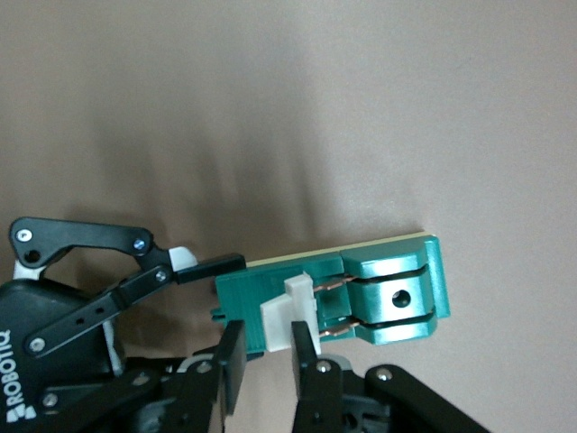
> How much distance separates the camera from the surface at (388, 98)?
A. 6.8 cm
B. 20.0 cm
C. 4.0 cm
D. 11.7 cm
B.
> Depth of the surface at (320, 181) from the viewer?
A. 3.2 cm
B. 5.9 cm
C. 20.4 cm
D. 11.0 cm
C.
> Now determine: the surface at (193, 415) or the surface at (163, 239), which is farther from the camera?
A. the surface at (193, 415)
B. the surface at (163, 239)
B.
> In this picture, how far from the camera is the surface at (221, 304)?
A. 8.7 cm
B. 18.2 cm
B.
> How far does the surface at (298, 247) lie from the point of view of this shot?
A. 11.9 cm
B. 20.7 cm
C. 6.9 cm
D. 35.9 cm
B.
